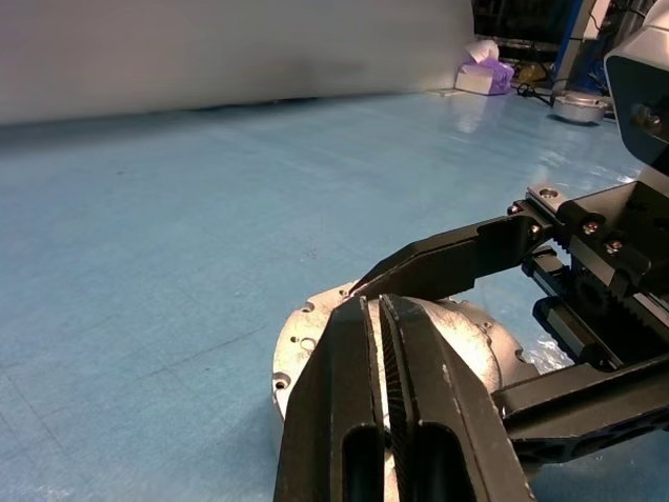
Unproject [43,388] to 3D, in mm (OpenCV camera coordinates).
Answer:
(-118, 56, 166)

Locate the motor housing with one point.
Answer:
(312,341)

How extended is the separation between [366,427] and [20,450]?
14.8 cm

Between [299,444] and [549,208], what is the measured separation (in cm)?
12.9

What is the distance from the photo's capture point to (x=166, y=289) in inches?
9.03

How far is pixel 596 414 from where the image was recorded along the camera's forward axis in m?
0.10

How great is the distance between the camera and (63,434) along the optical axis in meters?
0.15

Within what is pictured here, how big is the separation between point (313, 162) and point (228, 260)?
0.637ft

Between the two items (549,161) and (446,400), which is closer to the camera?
(446,400)

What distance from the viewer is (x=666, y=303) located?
114 millimetres

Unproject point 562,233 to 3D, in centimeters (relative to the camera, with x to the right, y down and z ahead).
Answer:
(7.9, -0.6, 14.2)

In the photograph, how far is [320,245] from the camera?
283 mm

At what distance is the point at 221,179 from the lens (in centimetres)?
36.1

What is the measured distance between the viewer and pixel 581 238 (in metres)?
0.13

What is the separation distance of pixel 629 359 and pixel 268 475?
123mm

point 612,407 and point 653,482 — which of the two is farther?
point 653,482

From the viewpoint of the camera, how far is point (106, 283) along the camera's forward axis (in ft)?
0.75

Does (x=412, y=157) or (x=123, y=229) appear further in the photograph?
(x=412, y=157)
